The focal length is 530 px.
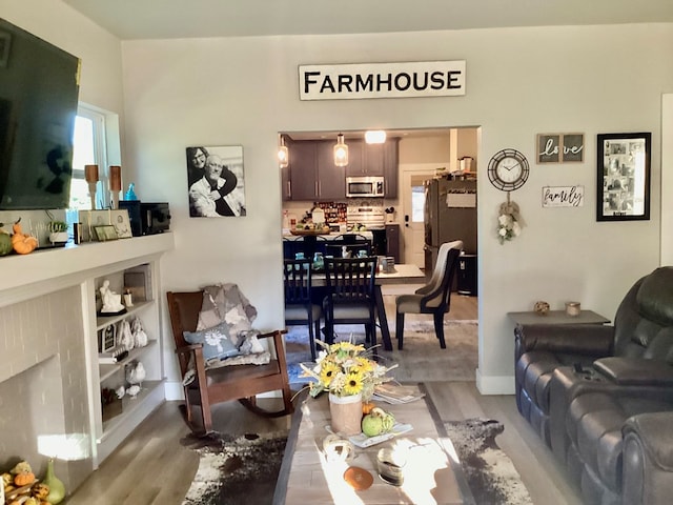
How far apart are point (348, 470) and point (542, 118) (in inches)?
116

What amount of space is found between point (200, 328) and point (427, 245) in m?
5.37

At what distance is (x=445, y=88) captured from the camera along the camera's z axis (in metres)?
3.83

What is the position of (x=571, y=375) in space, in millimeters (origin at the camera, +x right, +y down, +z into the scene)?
(1170, 610, 2635)

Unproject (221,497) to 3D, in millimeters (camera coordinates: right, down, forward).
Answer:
(-572, 1214, 2629)

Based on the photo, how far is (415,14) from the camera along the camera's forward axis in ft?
11.3

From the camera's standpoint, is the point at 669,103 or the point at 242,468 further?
the point at 669,103

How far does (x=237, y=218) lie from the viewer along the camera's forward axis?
3975mm

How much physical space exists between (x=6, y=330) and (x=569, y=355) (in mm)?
3007

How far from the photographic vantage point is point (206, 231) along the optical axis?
399cm

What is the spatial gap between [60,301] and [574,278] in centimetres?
340

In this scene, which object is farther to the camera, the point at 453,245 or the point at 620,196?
the point at 453,245

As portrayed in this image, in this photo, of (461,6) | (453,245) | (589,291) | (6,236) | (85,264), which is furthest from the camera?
(453,245)

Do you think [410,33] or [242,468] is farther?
[410,33]

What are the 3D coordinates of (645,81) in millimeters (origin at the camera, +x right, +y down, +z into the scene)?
(2207, -1222, 3785)

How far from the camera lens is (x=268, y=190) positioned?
3955mm

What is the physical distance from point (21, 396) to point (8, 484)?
419mm

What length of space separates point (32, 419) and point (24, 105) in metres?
1.50

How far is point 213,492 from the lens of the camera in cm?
267

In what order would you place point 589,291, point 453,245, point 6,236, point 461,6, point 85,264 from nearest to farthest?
point 6,236, point 85,264, point 461,6, point 589,291, point 453,245

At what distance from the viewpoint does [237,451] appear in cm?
312

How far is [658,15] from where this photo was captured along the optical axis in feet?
11.8

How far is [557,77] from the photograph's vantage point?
150 inches
